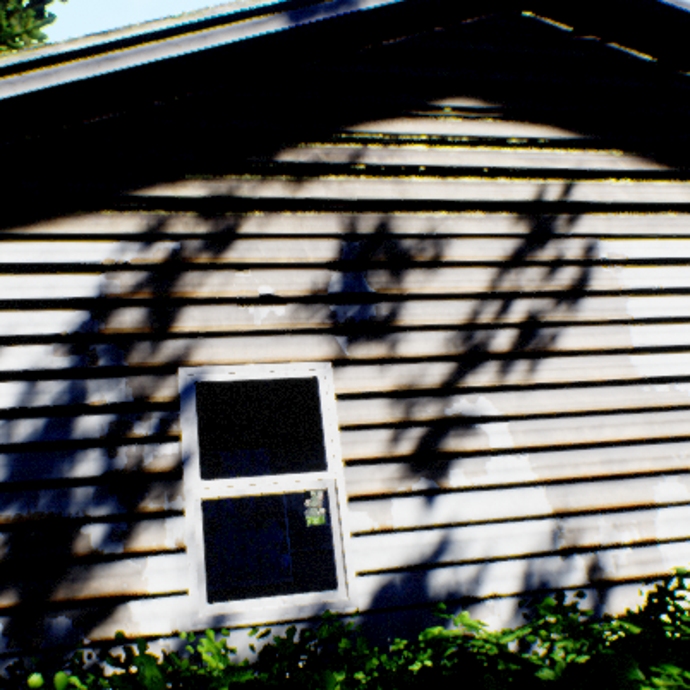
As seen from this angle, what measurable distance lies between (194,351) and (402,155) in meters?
2.26

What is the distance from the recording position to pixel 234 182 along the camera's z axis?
13.2 feet

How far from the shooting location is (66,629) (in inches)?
112

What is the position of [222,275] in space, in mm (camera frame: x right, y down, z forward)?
(-859, -473, 3777)

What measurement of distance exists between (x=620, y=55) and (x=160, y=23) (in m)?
4.05

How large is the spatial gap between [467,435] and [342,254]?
1554 millimetres

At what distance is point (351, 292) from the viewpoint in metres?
4.01

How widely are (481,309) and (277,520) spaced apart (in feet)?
33.2

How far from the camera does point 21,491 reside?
2.99m

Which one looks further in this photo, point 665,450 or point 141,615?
point 665,450

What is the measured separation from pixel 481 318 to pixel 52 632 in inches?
138

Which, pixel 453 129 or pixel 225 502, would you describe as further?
pixel 225 502

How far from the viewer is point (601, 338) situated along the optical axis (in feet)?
14.7

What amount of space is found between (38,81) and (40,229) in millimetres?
873

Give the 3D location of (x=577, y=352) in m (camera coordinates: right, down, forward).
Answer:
(1.70, 0.08, 4.37)

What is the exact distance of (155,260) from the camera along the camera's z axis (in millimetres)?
3676

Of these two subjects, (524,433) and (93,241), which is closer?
(93,241)

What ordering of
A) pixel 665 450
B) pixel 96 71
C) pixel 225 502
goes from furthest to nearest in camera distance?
pixel 225 502 → pixel 665 450 → pixel 96 71

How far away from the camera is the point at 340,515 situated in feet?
11.4

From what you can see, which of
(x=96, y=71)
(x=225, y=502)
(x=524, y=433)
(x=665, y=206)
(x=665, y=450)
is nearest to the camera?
(x=96, y=71)

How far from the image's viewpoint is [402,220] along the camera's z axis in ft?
14.2

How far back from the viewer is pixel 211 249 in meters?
3.82

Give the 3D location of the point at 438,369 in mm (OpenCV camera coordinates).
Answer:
(641, 190, 4010)
